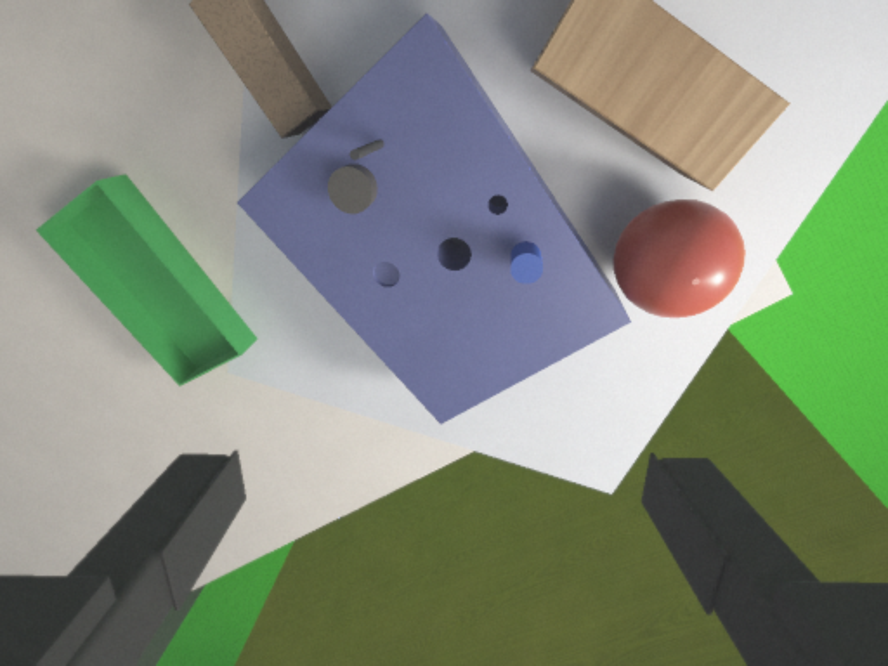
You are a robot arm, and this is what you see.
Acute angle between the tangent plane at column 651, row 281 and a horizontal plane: 37 degrees
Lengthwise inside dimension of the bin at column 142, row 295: 141 mm
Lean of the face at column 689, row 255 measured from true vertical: 66 degrees
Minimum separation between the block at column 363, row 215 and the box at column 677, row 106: 25 mm
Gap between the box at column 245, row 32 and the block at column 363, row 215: 8 mm
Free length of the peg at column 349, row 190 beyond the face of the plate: 11 mm
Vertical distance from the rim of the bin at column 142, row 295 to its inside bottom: 24 mm
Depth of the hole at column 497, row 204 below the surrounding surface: 19 mm
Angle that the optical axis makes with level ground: 61 degrees
